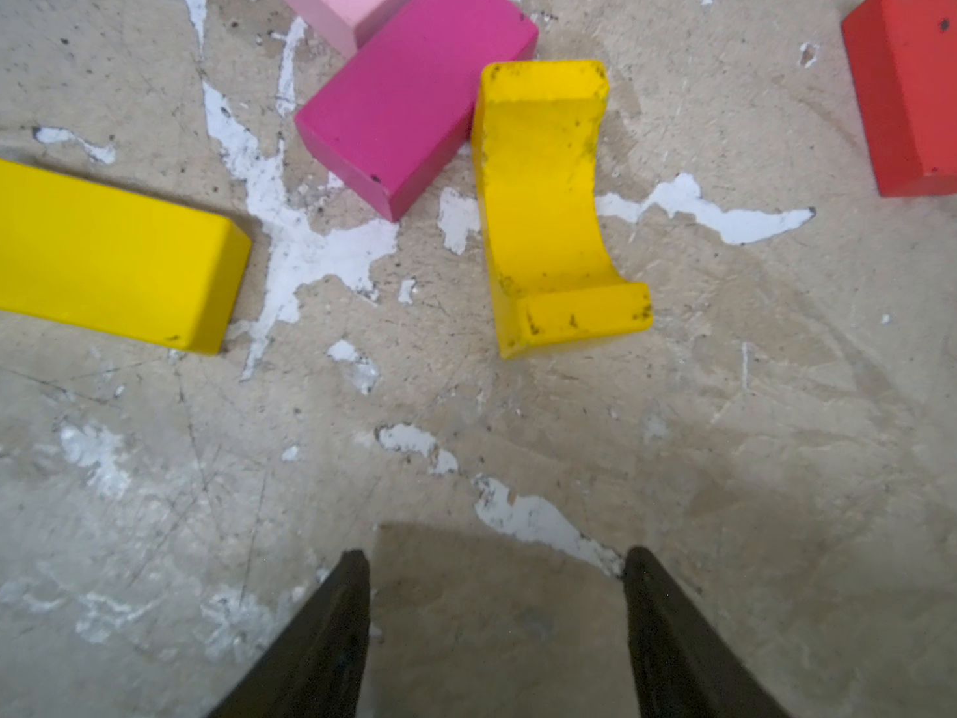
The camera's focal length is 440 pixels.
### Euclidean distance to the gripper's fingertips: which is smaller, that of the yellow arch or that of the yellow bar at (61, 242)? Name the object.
the yellow arch

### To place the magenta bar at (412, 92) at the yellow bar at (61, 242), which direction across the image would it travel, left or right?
left

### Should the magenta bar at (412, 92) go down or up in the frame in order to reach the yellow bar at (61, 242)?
down

